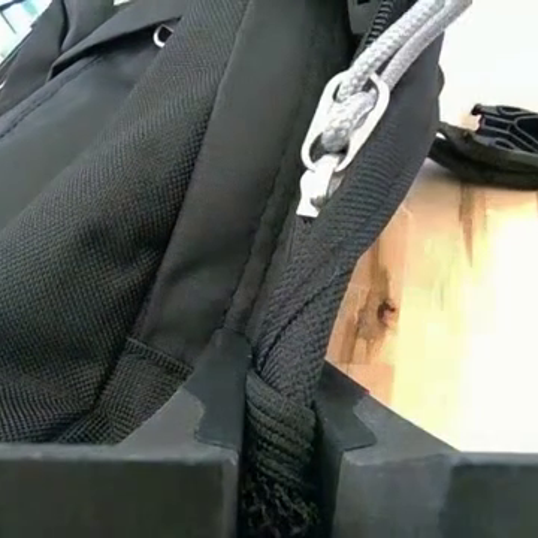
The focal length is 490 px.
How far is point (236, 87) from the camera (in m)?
0.135
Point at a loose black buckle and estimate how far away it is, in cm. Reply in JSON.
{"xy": [508, 142], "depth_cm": 18.1}
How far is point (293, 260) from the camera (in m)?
0.089
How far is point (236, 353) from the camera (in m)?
0.093
